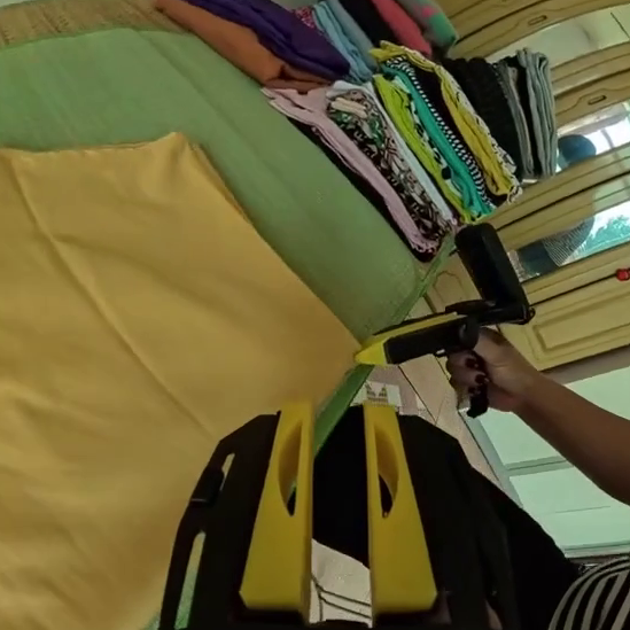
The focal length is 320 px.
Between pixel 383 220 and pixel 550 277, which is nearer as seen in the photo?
pixel 383 220

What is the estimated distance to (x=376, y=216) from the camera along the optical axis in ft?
2.60

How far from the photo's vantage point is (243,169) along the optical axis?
55.3 cm

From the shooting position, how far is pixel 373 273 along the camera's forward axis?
66.1 cm

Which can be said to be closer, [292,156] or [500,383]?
[500,383]

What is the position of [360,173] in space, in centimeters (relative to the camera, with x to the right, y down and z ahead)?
(10.5, -35.4, 78.1)

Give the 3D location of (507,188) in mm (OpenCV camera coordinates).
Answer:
(456, -343, 706)

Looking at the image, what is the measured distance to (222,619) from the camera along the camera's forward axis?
0.04 m

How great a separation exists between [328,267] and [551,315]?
1.79m

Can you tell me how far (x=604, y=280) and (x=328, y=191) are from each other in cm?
179.8

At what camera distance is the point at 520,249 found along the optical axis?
1.69 metres

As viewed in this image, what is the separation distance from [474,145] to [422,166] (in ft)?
0.46

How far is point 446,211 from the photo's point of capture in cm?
76.6

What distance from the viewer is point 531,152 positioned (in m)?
1.05

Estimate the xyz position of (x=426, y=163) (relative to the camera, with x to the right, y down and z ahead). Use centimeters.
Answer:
(25.9, -38.7, 74.9)

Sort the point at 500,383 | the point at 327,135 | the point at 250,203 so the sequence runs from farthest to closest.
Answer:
the point at 327,135 → the point at 250,203 → the point at 500,383

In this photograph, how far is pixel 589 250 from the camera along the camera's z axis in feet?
4.84

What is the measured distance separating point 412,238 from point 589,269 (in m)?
1.49

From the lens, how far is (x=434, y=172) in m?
0.75

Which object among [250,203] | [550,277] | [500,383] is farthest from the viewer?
[550,277]

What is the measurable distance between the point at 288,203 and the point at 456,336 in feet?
1.40

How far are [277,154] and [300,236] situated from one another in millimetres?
221
